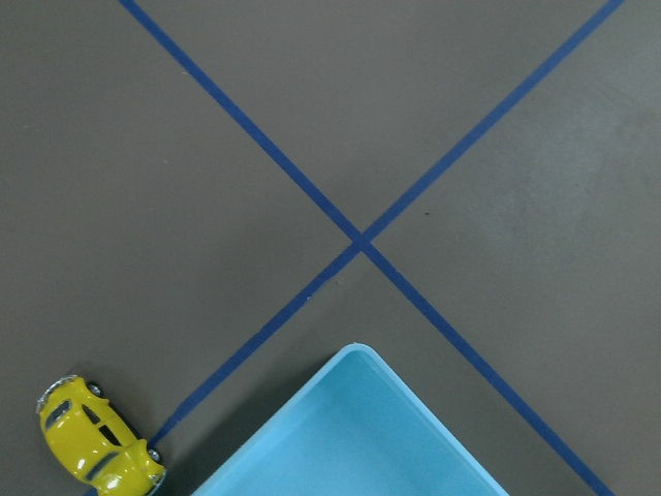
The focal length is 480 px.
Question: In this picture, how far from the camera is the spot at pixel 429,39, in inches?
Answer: I'd estimate 16.6 inches.

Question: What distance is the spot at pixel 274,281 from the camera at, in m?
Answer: 0.399 meters.

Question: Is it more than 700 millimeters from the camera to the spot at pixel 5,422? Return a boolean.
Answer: False

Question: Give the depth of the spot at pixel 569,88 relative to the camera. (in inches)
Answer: Around 16.4 inches.

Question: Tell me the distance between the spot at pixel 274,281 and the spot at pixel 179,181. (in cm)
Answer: 11.9 centimeters or so.

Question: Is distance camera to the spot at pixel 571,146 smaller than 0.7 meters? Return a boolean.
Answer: True

